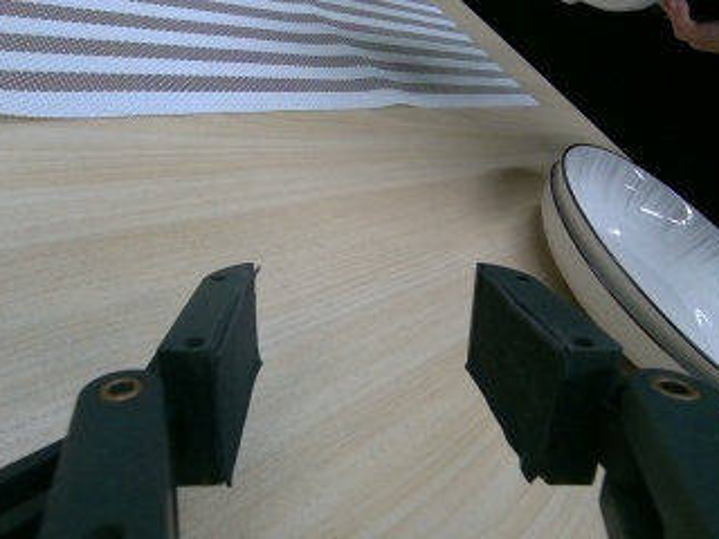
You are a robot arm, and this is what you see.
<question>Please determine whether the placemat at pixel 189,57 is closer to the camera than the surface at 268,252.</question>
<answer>No.</answer>
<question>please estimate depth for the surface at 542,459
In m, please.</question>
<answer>0.078 metres.</answer>
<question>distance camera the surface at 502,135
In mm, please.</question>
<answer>366 millimetres.</answer>
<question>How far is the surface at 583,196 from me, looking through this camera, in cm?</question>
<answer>32.2 centimetres.</answer>
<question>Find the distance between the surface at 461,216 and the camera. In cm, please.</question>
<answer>26.4 centimetres.</answer>
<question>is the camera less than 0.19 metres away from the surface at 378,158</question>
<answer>No.</answer>
